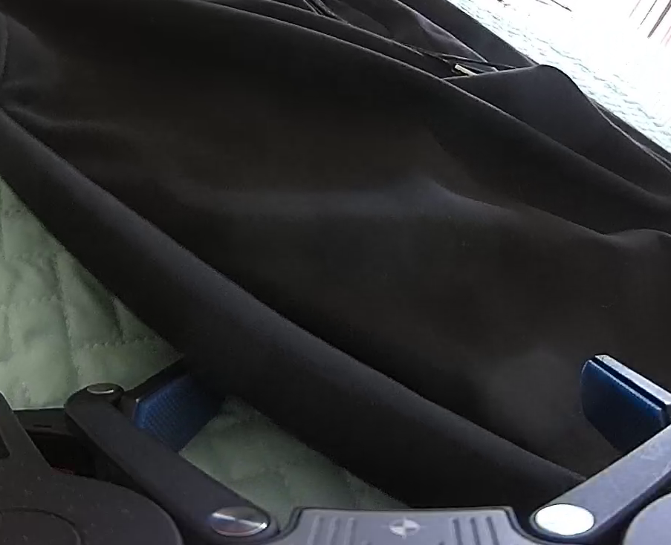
In camera coordinates, the point at (115,462) has a depth of 0.078 metres.
In camera coordinates, the point at (43,338) has a depth of 0.131 metres.
In camera coordinates, the point at (24,249) has a depth of 0.143 metres.
In camera coordinates, the point at (271,491) has a depth of 0.124 metres.
